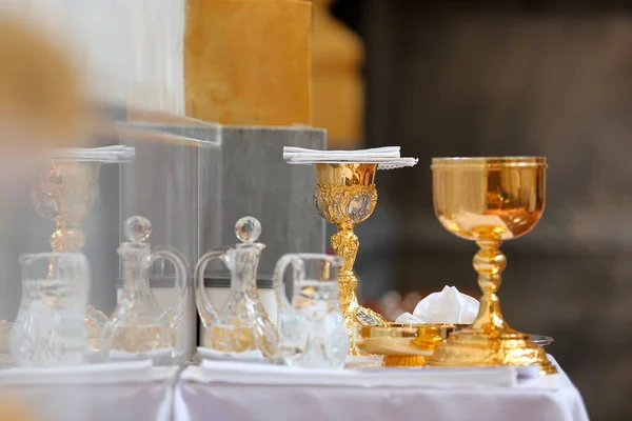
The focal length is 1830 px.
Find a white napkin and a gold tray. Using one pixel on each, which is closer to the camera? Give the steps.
White napkin: pixel (350, 376), depth ~ 189.4 cm
Gold tray: pixel (402, 341), depth ~ 209.3 cm
Compare the depths: 189.4 < 209.3
Closer: white napkin
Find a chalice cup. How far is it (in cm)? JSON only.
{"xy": [490, 224], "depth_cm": 200.5}
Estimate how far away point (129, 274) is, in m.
1.94
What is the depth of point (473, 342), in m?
1.98
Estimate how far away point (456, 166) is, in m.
2.00
